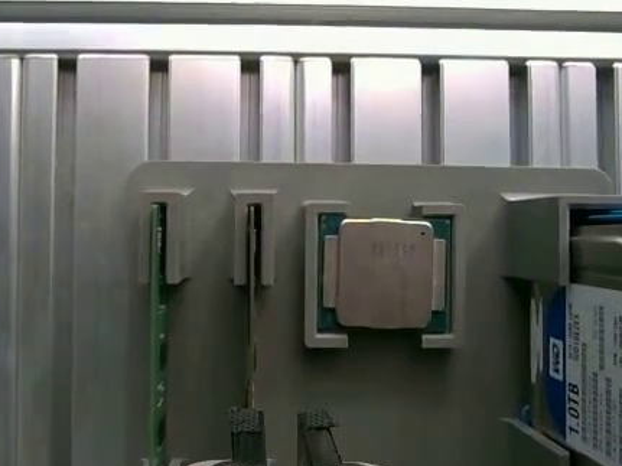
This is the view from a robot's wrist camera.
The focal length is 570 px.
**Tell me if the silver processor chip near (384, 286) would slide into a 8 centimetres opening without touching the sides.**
yes

